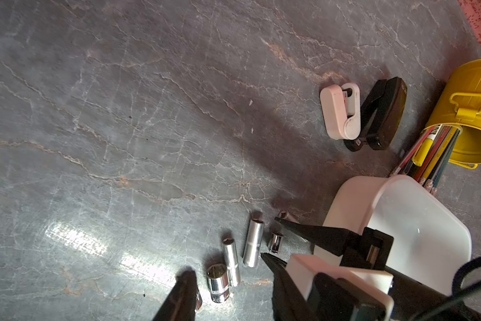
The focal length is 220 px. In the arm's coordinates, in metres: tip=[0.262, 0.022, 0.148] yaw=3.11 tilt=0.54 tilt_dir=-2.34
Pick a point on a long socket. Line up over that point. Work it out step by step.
Long socket: pixel (256, 225)
Spot straight below the gripper: (184, 200)
Error right in the image ≈ 0.082 m
Error up in the image ≈ -0.035 m
Image right, in the arm's axes = (cos(yaw), sin(yaw)) = (cos(3.11), sin(3.11)) = (-1.000, 0.032)
Image up, in the arm's axes = (-sin(yaw), cos(yaw)) = (-0.032, -1.000)
Move = error right * image right + error up * image up = 0.082 * (-1.000, 0.032) + (-0.035) * (-0.032, -1.000) = (-0.081, 0.038) m
New position = tip + move = (0.262, 0.022) + (-0.081, 0.038) = (0.181, 0.060) m
Length of the move = sqrt((-0.081)^2 + 0.038^2) = 0.089 m
Lined up before the move (within 0.02 m)? 0.089 >= 0.02, so no
